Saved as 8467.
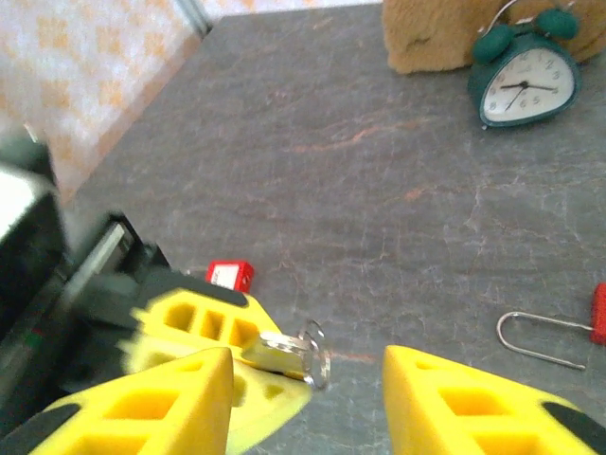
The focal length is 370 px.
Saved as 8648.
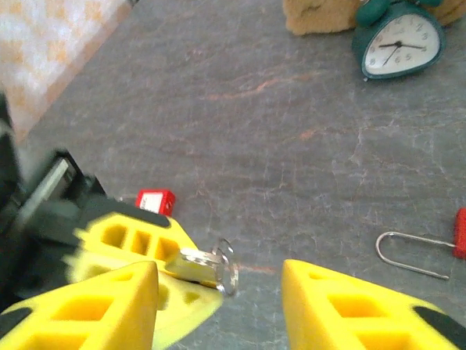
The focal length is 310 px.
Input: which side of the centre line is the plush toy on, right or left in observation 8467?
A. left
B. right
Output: B
